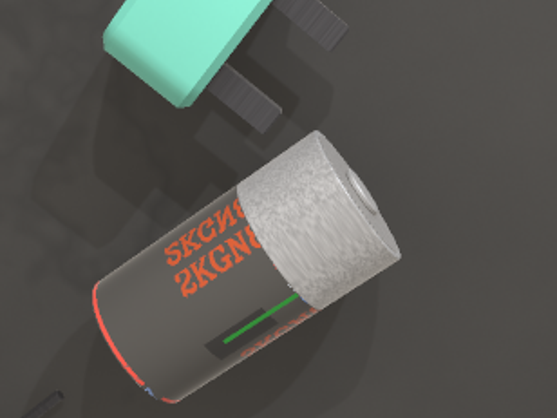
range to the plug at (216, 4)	0.191 meters
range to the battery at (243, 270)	0.196 meters
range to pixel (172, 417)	0.242 meters
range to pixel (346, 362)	0.236 meters
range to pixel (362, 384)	0.238 meters
